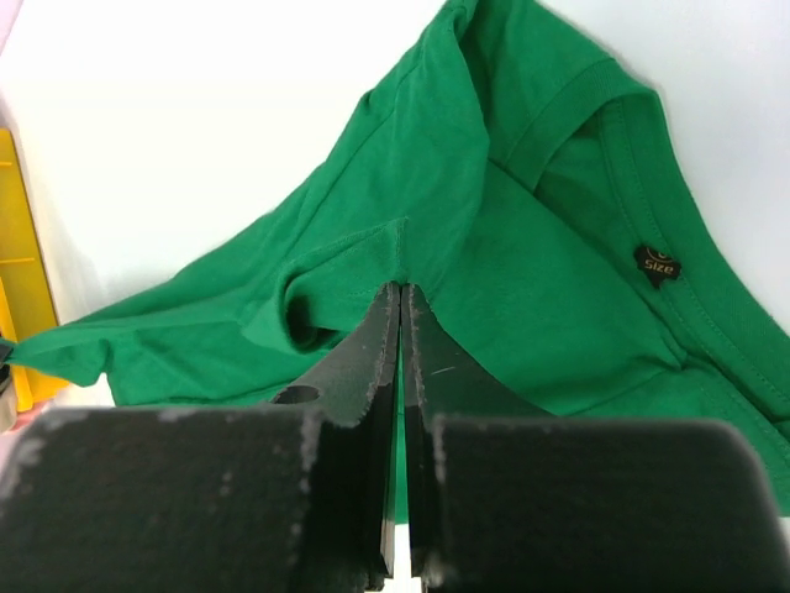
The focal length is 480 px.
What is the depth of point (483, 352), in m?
0.25
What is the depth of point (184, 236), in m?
0.42
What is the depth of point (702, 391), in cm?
20.0
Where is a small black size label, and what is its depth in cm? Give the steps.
Location: (658, 262)
Endpoints: (638, 246), (671, 279)
Size in pixels = √((671 - 638)² + (279 - 246)²) = 47 px
Physical size ≈ 1.9 cm
Depth = focal length · physical size / size in pixels = 480 · 1.9 / 47 = 19.4 cm
